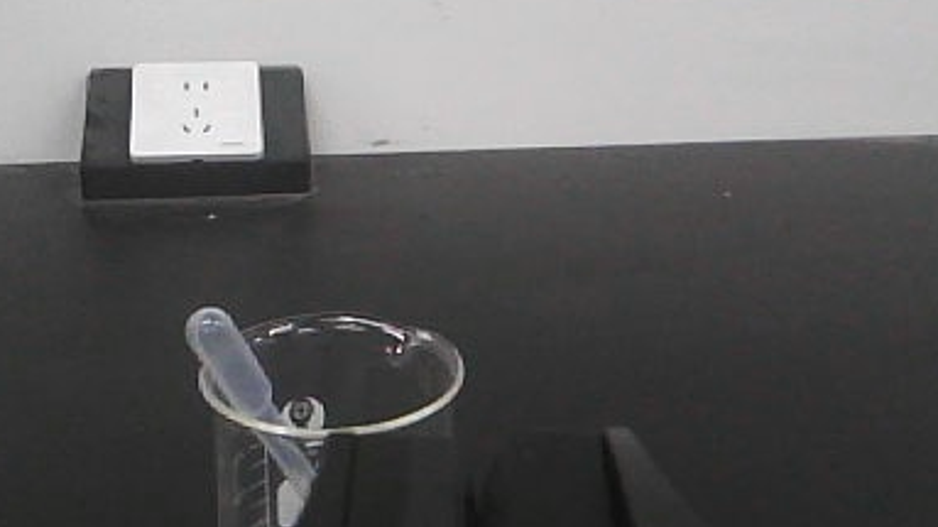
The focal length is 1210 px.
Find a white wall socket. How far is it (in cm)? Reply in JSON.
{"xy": [192, 109], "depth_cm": 82.0}
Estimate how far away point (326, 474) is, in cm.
10.7
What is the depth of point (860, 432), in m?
0.52
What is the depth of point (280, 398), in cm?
38.8
